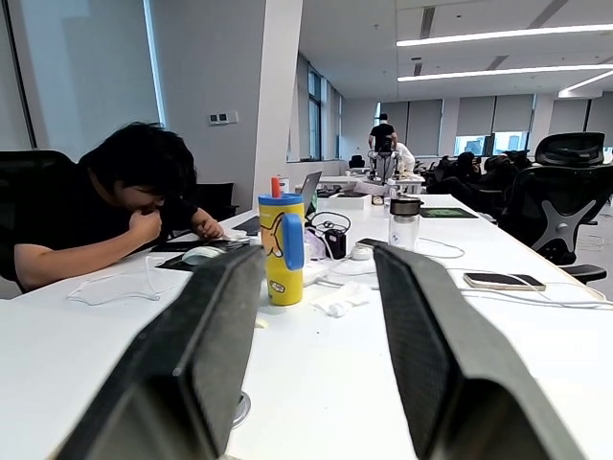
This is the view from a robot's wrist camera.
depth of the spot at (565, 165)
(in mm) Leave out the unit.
1290
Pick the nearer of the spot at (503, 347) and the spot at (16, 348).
spot at (503, 347)
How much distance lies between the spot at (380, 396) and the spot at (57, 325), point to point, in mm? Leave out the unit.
539
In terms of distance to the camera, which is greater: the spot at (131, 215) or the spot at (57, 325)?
spot at (131, 215)
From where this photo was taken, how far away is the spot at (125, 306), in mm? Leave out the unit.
565
